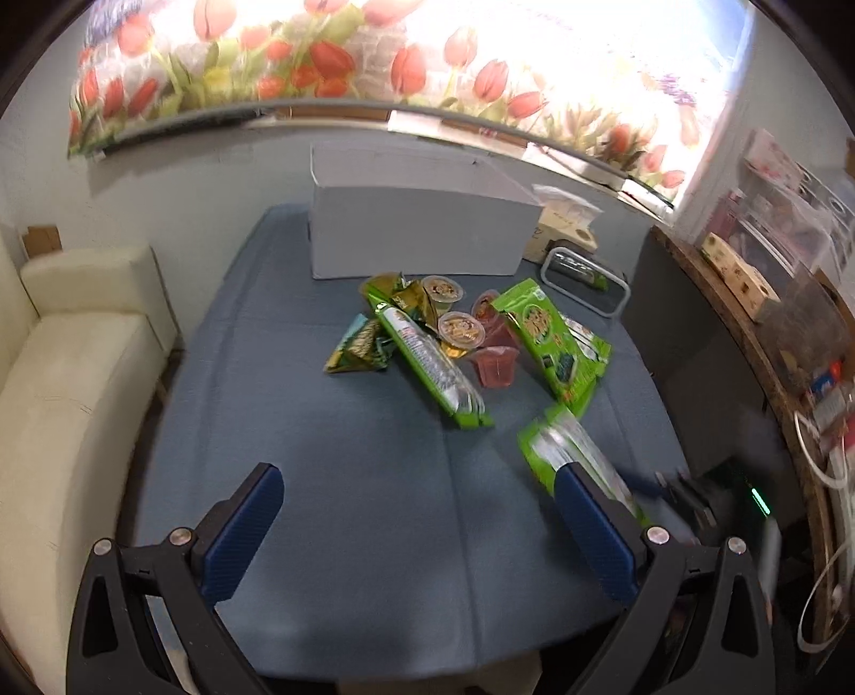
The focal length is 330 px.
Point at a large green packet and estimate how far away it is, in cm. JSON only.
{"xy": [437, 372], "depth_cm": 24.6}
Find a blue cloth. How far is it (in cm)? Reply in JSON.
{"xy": [417, 551], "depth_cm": 21.0}
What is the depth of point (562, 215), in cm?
45.7
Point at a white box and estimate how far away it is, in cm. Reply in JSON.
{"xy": [414, 210], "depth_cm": 33.0}
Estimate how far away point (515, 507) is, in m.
0.24
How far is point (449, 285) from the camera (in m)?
0.36
